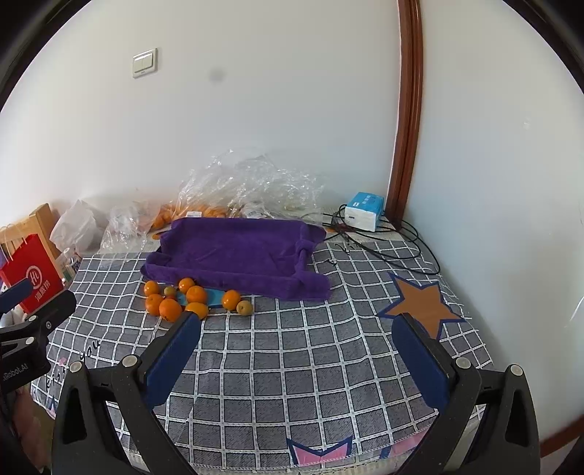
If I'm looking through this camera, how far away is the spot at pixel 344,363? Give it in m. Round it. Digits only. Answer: 0.28
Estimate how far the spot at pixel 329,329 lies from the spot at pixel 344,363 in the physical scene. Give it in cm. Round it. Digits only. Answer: 7
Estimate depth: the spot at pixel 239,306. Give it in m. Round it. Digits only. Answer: 0.35
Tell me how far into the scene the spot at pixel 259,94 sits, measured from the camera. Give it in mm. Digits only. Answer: 513
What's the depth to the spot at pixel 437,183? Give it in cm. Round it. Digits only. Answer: 51
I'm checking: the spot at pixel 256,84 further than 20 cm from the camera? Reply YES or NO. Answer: YES
